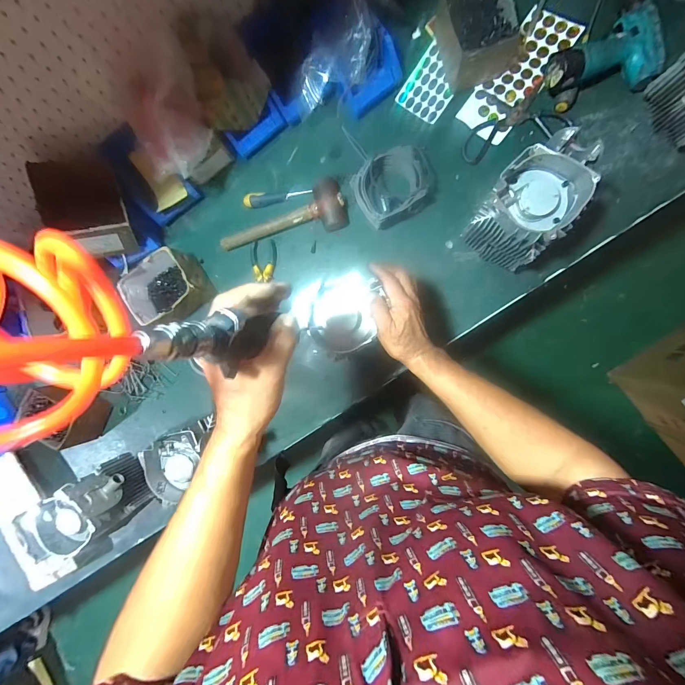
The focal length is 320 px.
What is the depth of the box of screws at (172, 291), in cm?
71.8
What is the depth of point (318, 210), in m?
0.666
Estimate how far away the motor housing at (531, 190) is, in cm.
54.7
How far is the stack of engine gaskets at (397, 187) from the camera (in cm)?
63.6
